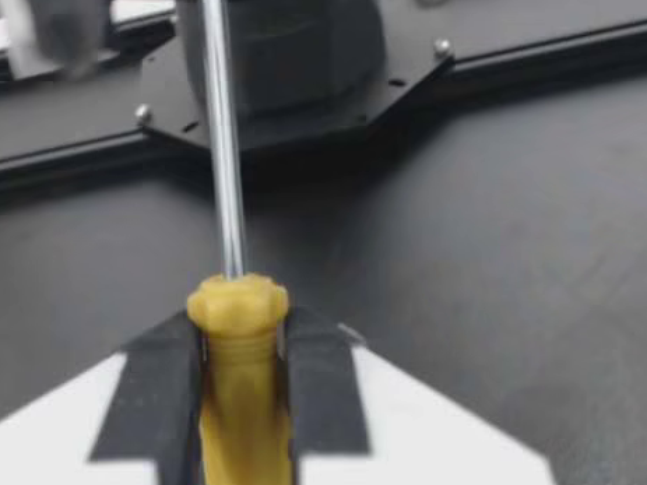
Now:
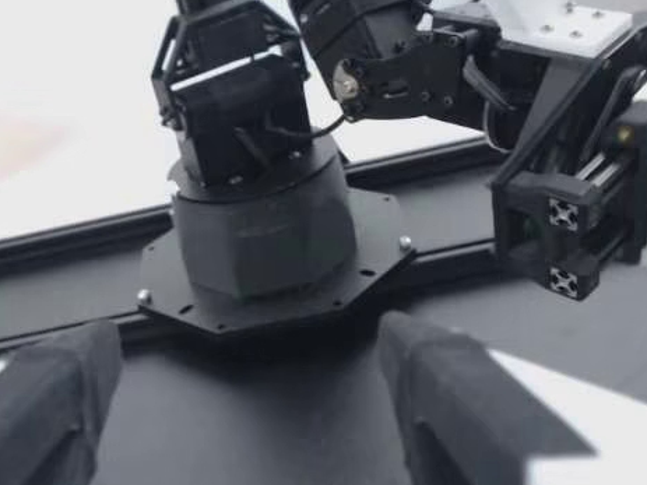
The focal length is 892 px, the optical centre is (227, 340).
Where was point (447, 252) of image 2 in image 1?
[488, 59]
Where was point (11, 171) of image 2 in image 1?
out of view
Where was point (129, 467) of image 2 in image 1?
[128, 302]
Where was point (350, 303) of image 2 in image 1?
[375, 119]
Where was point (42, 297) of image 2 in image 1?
[31, 116]
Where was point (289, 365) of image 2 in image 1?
[307, 189]
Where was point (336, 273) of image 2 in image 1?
[361, 83]
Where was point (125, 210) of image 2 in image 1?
[121, 18]
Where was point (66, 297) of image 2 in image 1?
[57, 116]
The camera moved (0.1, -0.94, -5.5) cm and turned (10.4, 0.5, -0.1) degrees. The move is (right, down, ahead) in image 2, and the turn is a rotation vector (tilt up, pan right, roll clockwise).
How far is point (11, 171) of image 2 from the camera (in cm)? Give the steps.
Same point in image 1: out of view, so can't triangulate
Depth by eye ≈ 81.1 cm
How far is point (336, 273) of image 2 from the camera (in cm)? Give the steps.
Same point in image 1: (361, 83)
Lens distortion: small
Corrected for the turn = (361, 83) rotated by (-10.4, -0.5, 0.1) degrees = (349, 252)
Shift in y = 252 − 273 = -21 px
Pixels from centre = 252 − 340 = -88 px
Depth = (focal length × move down − pixels from centre × move ahead) / shift = (892 × (-0.94) − (-88) × (-5.5)) / (-21) = (-838.48 − 484) / (-21) = -1322.48 / (-21) = 63.0 cm
